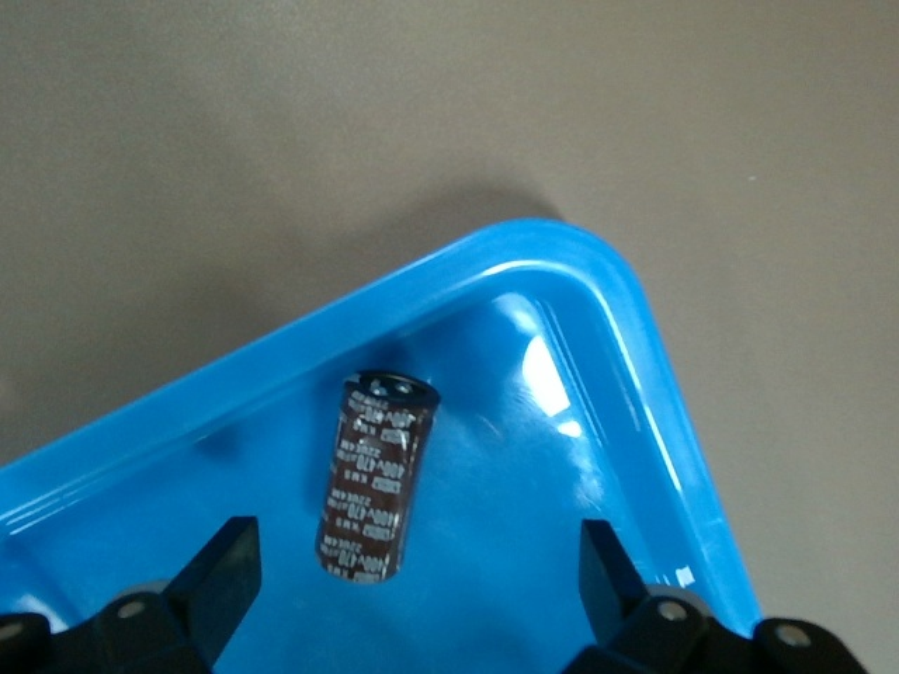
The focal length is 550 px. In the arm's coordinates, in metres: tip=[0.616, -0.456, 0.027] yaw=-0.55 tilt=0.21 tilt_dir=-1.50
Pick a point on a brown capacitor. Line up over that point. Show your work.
Brown capacitor: at (371, 479)
Going straight down, the gripper lands at: (414, 496)
Gap right in the image ≈ -0.013 m
Gap up in the image ≈ 0.023 m
Image right, in the arm's axes = (cos(yaw), sin(yaw)) = (cos(-0.55), sin(-0.55)) = (0.853, -0.523)
Image up, in the arm's axes = (-sin(yaw), cos(yaw)) = (0.523, 0.853)
Move = gap right × image right + gap up × image up = -0.013 × (0.853, -0.523) + 0.023 × (0.523, 0.853) = (0.001, 0.026) m
Target = tip + move = (0.616, -0.456) + (0.001, 0.026) = (0.617, -0.430) m
Length of the move = √(0.001² + 0.026²) = 0.026 m
Lined up already (within 0.02 m)? 0.026 ≥ 0.02, so no
